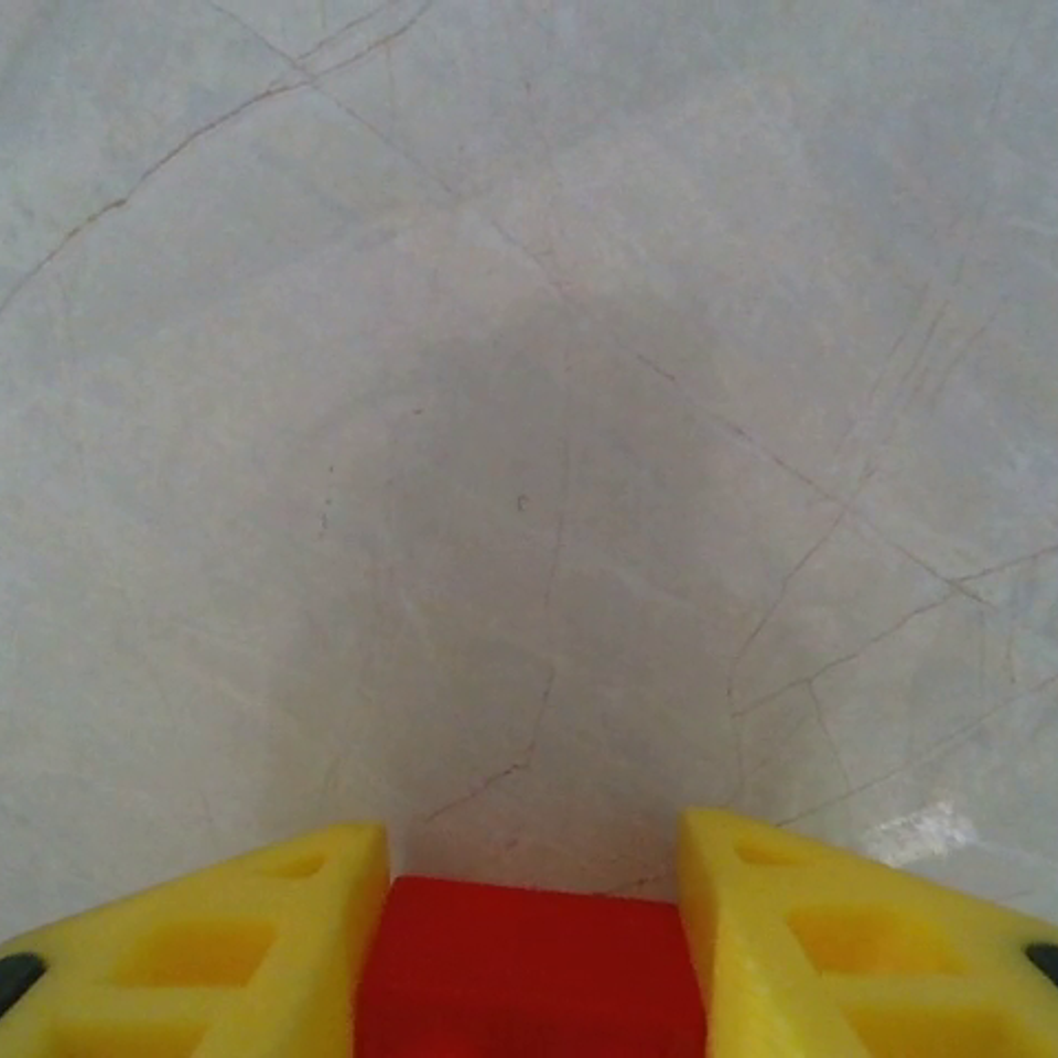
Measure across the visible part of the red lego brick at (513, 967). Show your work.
Real span ≈ 3.1 cm
Opposite edges: (366, 967), (691, 967)
Span in pixels = 691 - 366 = 325 px
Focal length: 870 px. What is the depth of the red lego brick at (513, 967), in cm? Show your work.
Depth = focal length * real span / span in pixels = 870 * 3.1 / 325 = 8.3 cm
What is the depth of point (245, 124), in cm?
8.4
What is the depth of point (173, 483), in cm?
9.0
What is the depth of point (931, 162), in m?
0.081
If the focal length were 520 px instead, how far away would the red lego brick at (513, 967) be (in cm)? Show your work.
Depth = focal length * real span / span in pixels = 520 * 3.1 / 325 = 5.0 cm
